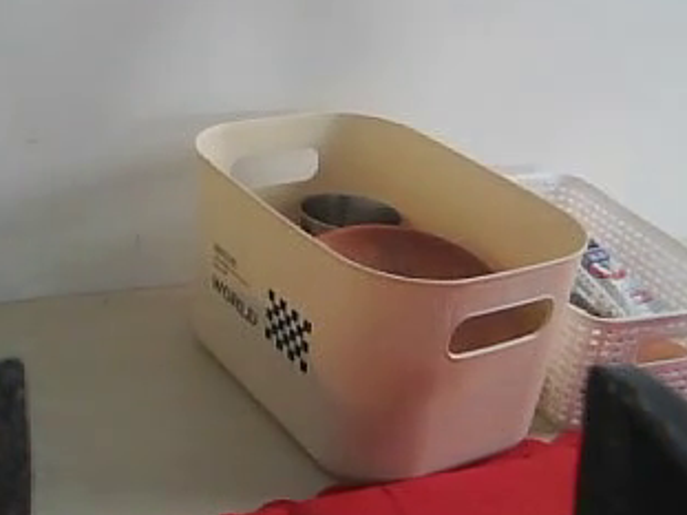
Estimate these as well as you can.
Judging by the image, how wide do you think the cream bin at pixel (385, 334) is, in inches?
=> 9.5
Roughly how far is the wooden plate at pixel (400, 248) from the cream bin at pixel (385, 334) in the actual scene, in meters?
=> 0.133
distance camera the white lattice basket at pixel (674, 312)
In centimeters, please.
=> 67.2
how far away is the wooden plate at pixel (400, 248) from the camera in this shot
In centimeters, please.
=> 69.5
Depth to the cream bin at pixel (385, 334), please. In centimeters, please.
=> 56.8
